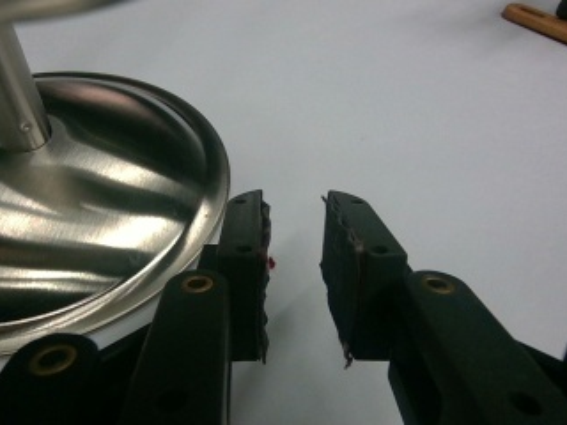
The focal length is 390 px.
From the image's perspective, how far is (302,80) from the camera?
225mm

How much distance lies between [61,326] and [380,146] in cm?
15.6

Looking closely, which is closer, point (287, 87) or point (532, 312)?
point (532, 312)

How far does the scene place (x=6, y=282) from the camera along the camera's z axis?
0.385ft

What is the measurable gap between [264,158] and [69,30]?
16.0 centimetres

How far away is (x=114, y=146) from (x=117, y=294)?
0.071 m

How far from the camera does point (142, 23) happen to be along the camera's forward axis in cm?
24.6

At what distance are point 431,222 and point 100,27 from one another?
227 mm

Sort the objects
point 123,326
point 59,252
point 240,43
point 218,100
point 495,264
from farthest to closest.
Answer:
point 240,43, point 218,100, point 495,264, point 59,252, point 123,326

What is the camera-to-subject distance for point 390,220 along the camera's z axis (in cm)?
16.2

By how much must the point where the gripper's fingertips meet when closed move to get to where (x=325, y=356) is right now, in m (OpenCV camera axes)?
(0.010, 0.043, 0.008)

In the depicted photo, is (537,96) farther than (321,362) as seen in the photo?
Yes

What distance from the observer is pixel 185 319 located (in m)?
0.060

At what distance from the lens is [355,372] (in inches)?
4.65

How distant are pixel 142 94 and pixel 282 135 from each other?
0.232 feet

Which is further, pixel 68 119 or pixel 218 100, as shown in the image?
pixel 218 100

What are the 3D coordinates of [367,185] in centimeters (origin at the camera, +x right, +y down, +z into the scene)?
(3.7, -1.2, 17.4)

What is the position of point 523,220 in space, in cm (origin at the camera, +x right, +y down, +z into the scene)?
(10.4, 0.4, 17.3)

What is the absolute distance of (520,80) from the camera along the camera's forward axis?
0.263 meters

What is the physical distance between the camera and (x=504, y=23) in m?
0.327

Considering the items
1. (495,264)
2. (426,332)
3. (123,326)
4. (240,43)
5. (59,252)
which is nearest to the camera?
(426,332)

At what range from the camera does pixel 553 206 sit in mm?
183

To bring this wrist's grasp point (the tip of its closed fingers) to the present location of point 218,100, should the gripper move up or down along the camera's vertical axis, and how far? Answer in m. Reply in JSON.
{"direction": "up", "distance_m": 0.061}

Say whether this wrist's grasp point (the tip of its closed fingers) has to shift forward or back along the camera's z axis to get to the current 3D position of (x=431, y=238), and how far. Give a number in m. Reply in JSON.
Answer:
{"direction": "forward", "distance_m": 0.047}

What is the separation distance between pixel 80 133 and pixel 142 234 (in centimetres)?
6.0

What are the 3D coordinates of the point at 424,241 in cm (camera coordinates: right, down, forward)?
(5.6, 1.2, 15.7)

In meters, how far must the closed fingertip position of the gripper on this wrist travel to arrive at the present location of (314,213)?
0.048
